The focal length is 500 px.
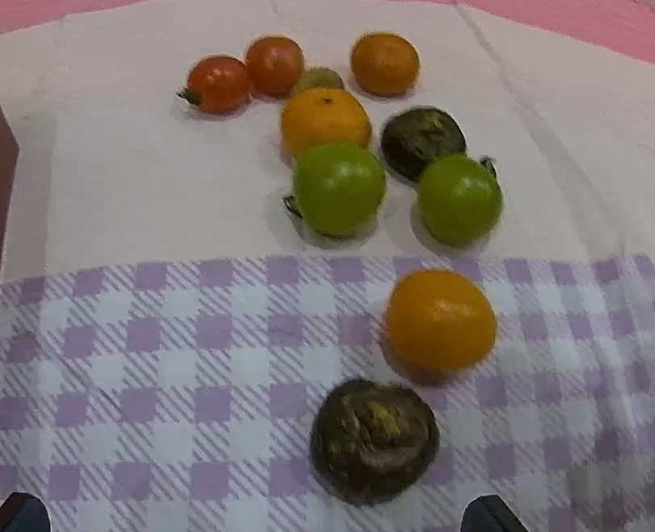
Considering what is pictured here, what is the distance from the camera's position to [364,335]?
0.587 ft

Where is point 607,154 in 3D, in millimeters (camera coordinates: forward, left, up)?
(271, -177, 76)

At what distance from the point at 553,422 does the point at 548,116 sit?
0.643 feet

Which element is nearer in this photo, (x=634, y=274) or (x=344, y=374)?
(x=344, y=374)

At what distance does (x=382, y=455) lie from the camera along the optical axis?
5.28 inches

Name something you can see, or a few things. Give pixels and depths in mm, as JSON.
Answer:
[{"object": "dark wrinkly fruit", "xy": [373, 439], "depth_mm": 136}, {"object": "desk", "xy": [220, 323], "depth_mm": 173}]

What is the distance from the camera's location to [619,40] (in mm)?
394

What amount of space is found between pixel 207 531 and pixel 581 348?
6.44 inches

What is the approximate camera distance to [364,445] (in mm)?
135

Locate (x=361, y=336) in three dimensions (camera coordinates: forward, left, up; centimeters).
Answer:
(17.8, -1.3, -2.5)

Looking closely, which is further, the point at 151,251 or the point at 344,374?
the point at 151,251

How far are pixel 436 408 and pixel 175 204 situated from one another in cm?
13.4

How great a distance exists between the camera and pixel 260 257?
192mm

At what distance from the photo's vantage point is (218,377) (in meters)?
0.16

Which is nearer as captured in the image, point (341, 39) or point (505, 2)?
point (341, 39)

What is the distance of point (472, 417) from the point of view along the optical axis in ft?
0.55

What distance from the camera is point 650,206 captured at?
0.25 m

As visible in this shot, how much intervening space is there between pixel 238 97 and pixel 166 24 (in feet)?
0.39
